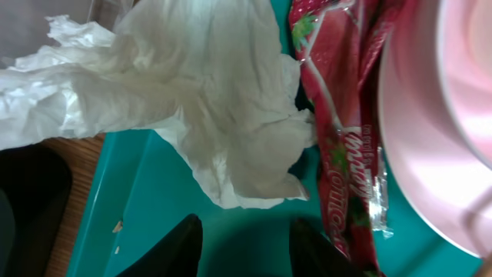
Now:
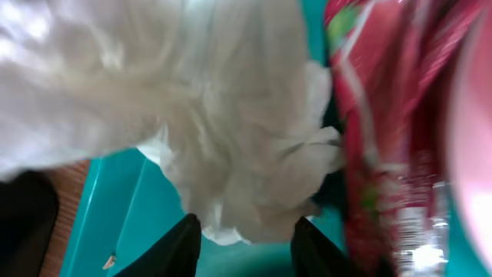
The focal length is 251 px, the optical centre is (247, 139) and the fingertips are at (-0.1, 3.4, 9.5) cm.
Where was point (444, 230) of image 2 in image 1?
[384, 185]
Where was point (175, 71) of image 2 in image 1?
[181, 70]
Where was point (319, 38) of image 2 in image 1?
[288, 38]
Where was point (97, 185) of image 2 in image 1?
[109, 163]
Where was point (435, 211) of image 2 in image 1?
[378, 171]
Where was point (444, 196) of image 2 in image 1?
[382, 159]
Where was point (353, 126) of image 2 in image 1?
[320, 104]
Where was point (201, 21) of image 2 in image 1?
[199, 31]
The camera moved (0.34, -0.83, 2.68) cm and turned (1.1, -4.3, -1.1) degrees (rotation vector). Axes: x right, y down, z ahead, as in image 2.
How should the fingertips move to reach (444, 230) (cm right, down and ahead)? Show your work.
Match in image 1: (384, 185)
Lens distortion: small
Corrected for the turn = (384, 185) rotated by (-1.1, 4.3, 1.1) degrees = (409, 195)
Shift in x = 409 - 444 = -35 px
Pixels from centre = 409 - 247 = 162 px
Depth = (focal length · move right - pixels from centre · move ahead) / shift = (251 · 0.34 - 162 · 2.68) / (-35) = (85.34 - 434.16) / (-35) = -348.82 / (-35) = 10.0 cm
Right of the camera ≈ 8.0 cm
Down from the camera ≈ 3.7 cm
From the fingertips = (right, down, depth) - fingertips = (8.0, 3.7, 10.0) - (-0.1, 3.4, 9.5) = (8.1, 0.3, 0.5) cm
Would the fingertips close on that exact spot? no
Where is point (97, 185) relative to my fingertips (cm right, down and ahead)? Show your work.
Match in image 1: (109, 163)
Lens distortion: small
Corrected for the turn = (109, 163) rotated by (-1.1, 4.3, 1.1) degrees = (132, 165)
Shift in x = 132 - 97 = 35 px
Pixels from centre = 132 - 247 = -115 px
Depth = (focal length · move right - pixels from centre · move ahead) / shift = (251 · 0.34 - (-115) · 2.68) / 35 = (85.34 - (-308.2)) / 35 = 393.54 / 35 = 11.2 cm
Right of the camera = (x - centre x) · depth / focal length = (97 - 247) · 11.2 / 251 = -6.7 cm
Down from the camera = (y - centre y) · depth / focal length = (185 - 139) · 11.2 / 251 = 2.1 cm
From the fingertips = (right, down, depth) - fingertips = (-6.7, 2.1, 11.2) - (-0.1, 3.4, 9.5) = (-6.6, -1.3, 1.7) cm
Would the fingertips close on that exact spot? no
